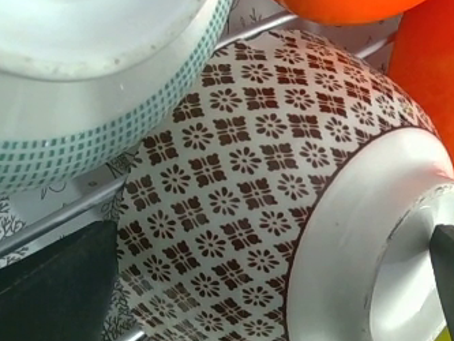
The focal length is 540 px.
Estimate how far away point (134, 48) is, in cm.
7.4
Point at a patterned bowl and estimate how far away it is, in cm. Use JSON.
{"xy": [284, 202], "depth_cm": 12.4}
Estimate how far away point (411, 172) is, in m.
0.134
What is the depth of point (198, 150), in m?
0.129
